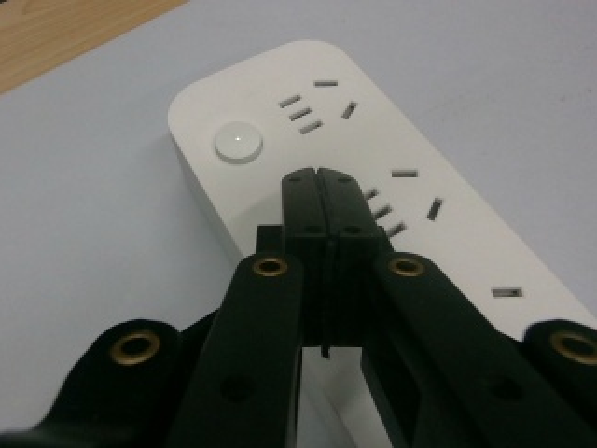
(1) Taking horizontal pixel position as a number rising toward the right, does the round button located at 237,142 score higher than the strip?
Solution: no
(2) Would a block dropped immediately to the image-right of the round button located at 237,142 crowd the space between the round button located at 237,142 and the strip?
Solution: yes
